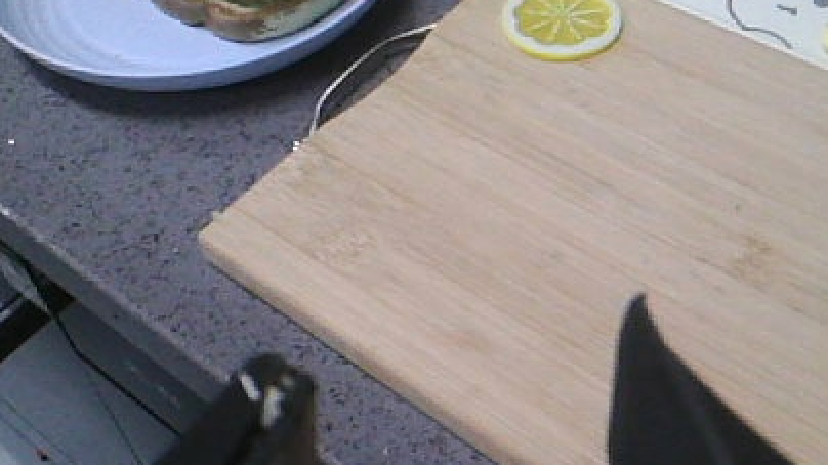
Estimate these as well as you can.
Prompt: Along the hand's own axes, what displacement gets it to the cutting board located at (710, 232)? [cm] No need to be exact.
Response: You'd move 10 cm to the right, 10 cm down and 27 cm forward.

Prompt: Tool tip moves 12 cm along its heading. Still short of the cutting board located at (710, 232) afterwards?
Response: Yes.

